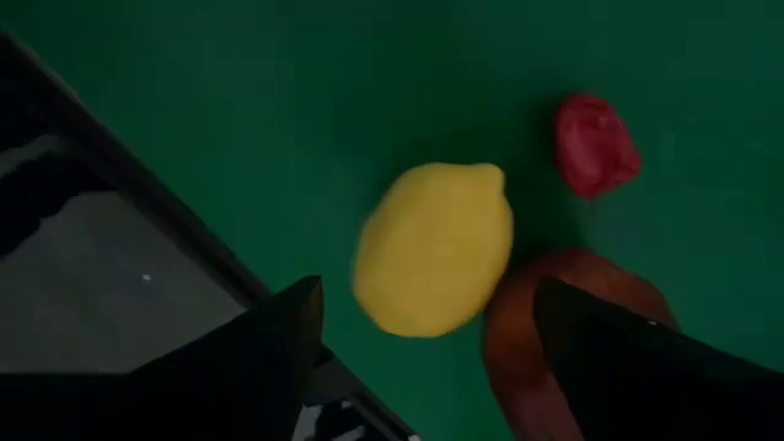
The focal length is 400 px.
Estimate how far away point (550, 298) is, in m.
0.098
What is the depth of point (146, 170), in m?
0.166
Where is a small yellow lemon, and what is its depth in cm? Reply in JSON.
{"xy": [435, 265], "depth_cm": 12.6}
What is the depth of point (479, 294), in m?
0.133
